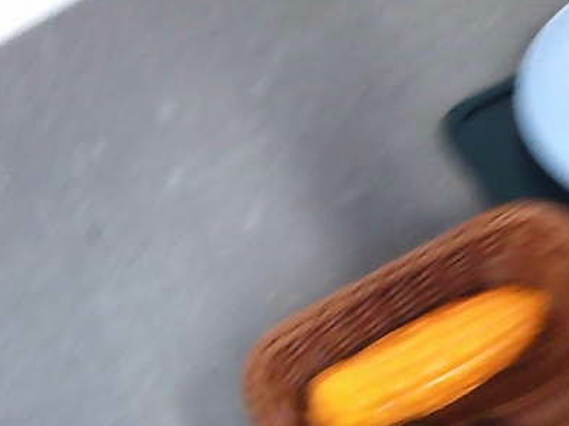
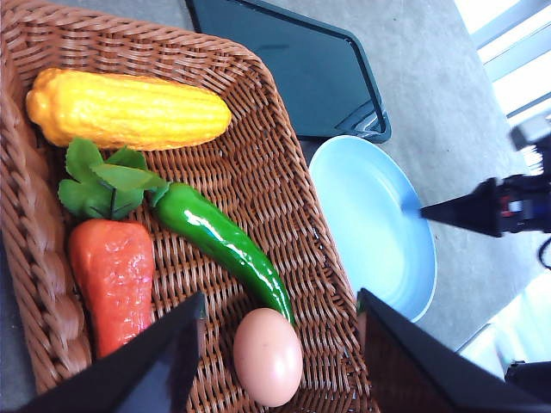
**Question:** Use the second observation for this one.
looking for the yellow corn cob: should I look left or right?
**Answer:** Left.

